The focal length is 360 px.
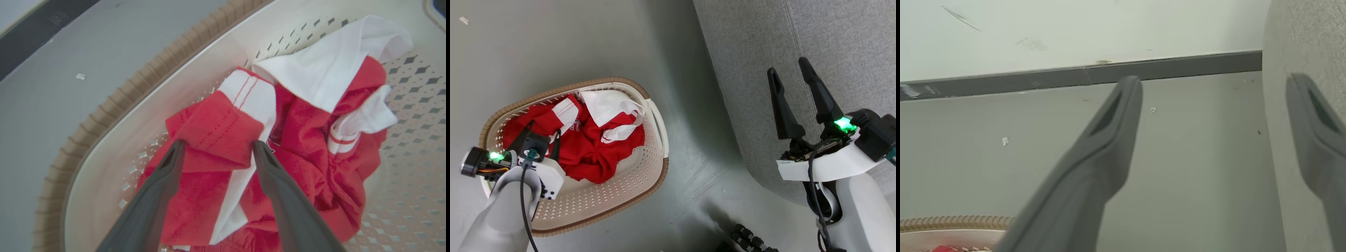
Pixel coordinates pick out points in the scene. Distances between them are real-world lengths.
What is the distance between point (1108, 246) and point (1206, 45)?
33.2 cm

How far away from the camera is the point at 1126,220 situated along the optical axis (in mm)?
519

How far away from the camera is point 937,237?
401 mm

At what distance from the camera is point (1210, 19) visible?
1.728 feet

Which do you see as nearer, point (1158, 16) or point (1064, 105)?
point (1158, 16)

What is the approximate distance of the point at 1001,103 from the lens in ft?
2.306

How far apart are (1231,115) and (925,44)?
0.503 metres

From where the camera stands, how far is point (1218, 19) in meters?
0.525

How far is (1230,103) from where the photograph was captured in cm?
59.2

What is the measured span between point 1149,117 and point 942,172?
0.333 m

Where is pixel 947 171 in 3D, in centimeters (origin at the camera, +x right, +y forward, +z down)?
(-26.9, 63.5, 6.9)

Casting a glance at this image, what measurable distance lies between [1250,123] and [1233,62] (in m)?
0.110

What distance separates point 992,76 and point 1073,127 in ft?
0.575

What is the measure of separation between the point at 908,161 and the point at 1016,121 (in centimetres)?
17.6

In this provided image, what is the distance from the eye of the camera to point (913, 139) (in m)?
0.694

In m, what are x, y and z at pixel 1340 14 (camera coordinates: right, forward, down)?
(0.130, 0.198, -0.067)

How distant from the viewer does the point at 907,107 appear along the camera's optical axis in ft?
2.455

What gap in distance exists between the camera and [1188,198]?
516 mm

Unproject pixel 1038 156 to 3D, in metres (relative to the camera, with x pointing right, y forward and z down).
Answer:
(-0.130, 0.615, 0.046)
